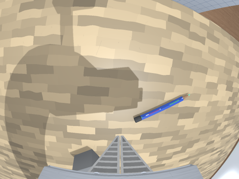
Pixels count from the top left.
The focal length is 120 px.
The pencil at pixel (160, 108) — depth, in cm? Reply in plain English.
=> Seen from the camera, the pencil at pixel (160, 108) lies at a depth of 17.9 cm.
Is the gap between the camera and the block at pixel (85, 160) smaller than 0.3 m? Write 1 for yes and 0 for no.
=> 1
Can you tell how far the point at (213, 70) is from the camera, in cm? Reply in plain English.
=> From the lens, the point at (213, 70) is about 18.6 cm away.
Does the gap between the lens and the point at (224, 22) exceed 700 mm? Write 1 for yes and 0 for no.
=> 1
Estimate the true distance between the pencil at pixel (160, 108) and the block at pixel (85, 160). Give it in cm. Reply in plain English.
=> The block at pixel (85, 160) lies at a distance from the pencil at pixel (160, 108) of about 15.0 cm.
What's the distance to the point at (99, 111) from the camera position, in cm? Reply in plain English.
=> The z-distance from the camera to the point at (99, 111) is 17.1 cm.
